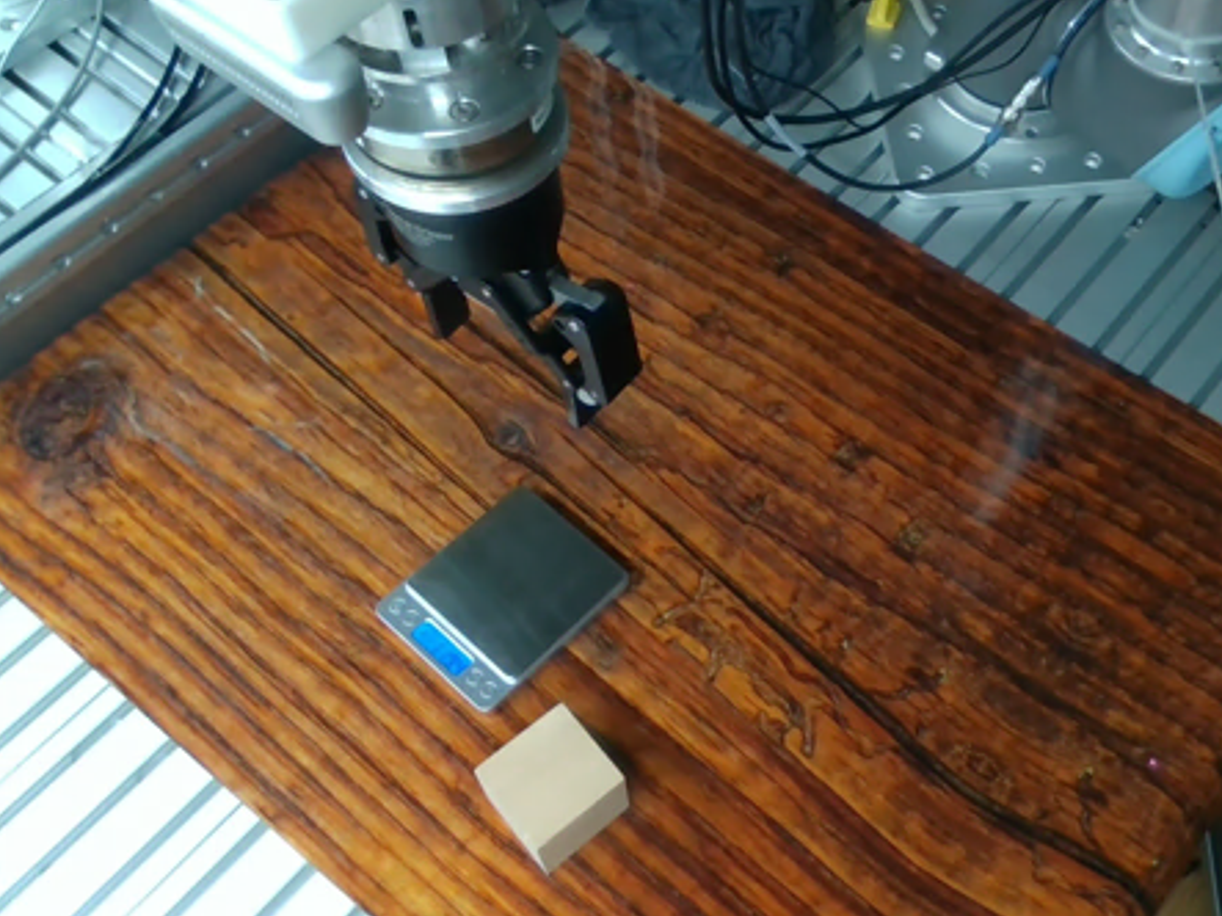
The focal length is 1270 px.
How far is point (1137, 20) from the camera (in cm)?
82.5
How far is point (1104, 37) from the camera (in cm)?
86.5
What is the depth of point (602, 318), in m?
0.546
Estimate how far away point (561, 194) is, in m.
0.537
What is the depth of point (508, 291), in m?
0.561
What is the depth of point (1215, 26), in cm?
79.4
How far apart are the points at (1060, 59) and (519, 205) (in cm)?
53.8
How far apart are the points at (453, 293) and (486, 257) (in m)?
0.127
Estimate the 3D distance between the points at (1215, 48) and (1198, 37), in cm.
1.5
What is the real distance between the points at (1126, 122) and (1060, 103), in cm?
6.3
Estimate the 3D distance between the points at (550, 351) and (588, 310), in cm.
4.5
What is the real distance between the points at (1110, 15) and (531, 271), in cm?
50.8
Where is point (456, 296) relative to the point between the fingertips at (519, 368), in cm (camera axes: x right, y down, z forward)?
-3.2, -3.6, -0.2
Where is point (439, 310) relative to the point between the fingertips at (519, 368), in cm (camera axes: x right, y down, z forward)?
-3.9, -2.8, -0.7
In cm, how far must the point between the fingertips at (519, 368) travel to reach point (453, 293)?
4.9
